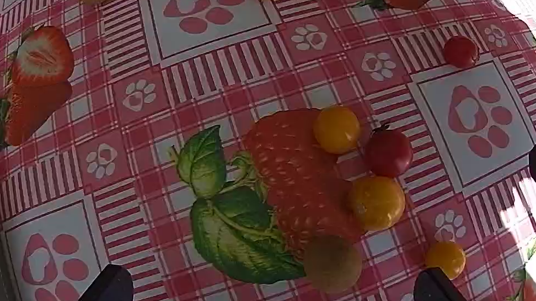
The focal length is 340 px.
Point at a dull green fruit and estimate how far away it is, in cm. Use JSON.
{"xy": [332, 263], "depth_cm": 13.8}
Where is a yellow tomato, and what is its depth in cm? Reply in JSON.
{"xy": [336, 129], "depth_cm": 14.9}
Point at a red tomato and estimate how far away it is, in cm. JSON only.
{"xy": [389, 152], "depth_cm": 14.5}
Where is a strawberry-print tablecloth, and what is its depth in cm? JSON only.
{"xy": [212, 14], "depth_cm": 18.1}
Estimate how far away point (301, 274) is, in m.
0.150
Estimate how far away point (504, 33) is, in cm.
17.9
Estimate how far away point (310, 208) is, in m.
0.157
